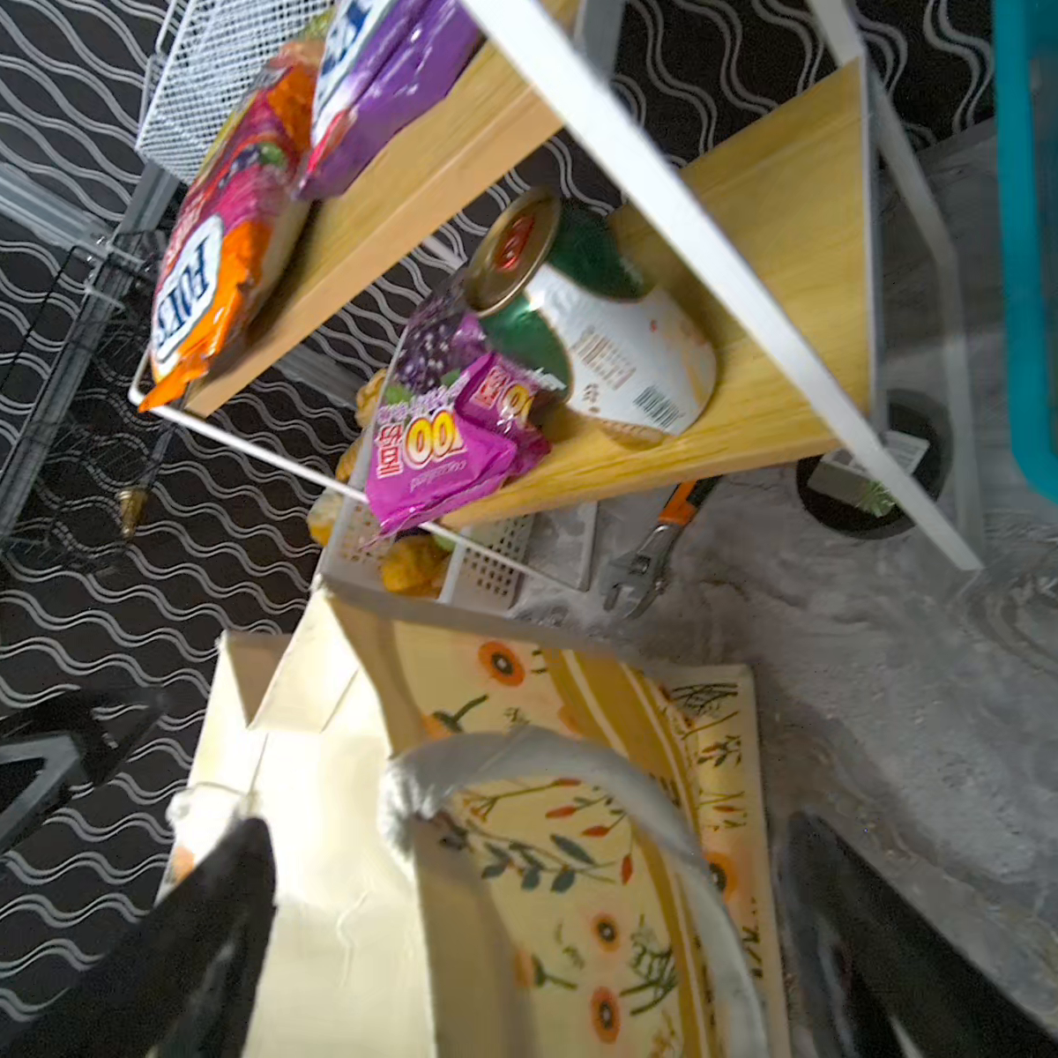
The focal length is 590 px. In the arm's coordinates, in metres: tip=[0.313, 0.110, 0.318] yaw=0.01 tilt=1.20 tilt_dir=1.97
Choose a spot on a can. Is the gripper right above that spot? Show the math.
Can: pixel (568, 306)
Going straight down, the gripper lands at: (966, 890)
Error right in the picture ≈ -0.016 m
Error up in the picture ≈ 0.174 m
Picture right, in the arm's axes = (cos(yaw), sin(yaw)) = (cos(0.01), sin(0.01)) = (1.000, 0.010)
Picture up, in the arm's axes = (-sin(yaw), cos(yaw)) = (-0.010, 1.000)
Move = error right × picture right + error up × picture up = -0.016 × (1.000, 0.010) + 0.174 × (-0.010, 1.000) = (-0.018, 0.174) m
New position = tip + move = (0.313, 0.110) + (-0.018, 0.174) = (0.295, 0.284) m
Distance to move = √((-0.018)² + 0.174²) = 0.175 m
Lined up (within 0.02 m)? 0.175 ≥ 0.02, so no
